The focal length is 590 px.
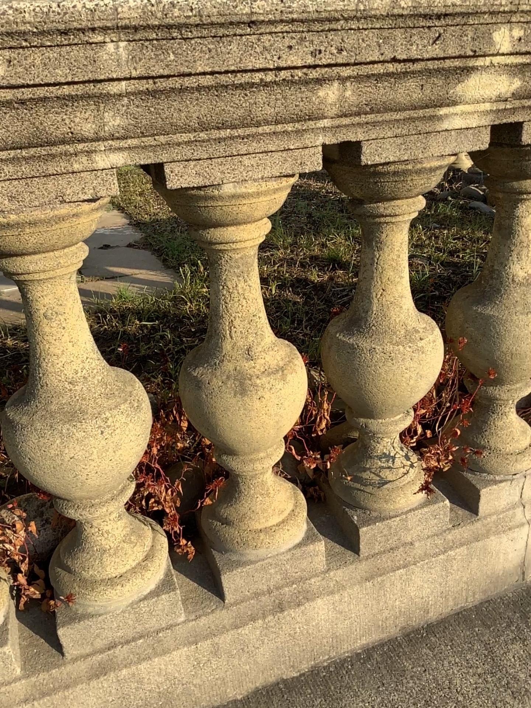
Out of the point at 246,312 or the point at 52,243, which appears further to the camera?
the point at 246,312

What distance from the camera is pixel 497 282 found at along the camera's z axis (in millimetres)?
1001

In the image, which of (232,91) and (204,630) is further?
(204,630)

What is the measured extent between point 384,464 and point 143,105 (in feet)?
2.40

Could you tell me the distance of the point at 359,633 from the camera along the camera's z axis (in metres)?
1.10

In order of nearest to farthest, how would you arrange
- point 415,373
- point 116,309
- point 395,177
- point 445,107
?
point 445,107 → point 395,177 → point 415,373 → point 116,309

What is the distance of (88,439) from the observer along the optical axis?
0.78 meters

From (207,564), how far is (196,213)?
0.60 m

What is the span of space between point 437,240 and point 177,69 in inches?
76.1

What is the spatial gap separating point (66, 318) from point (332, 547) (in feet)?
2.02

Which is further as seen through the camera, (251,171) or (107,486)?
(107,486)

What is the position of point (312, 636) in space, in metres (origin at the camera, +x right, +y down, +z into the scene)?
(0.09, 0.52, 1.05)

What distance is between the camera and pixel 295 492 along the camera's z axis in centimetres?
105

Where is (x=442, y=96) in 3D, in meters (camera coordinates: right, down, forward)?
(0.22, -0.31, 0.73)

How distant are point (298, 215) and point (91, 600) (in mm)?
2309

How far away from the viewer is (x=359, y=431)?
1083 millimetres

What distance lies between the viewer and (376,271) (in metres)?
0.91

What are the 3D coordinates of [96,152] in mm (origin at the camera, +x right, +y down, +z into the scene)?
(-179, -208, 628)

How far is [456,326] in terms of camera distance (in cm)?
106

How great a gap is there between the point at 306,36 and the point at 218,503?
74cm

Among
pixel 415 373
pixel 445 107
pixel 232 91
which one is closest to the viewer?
pixel 232 91

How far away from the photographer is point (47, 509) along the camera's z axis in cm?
101

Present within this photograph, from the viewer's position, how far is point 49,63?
55 cm
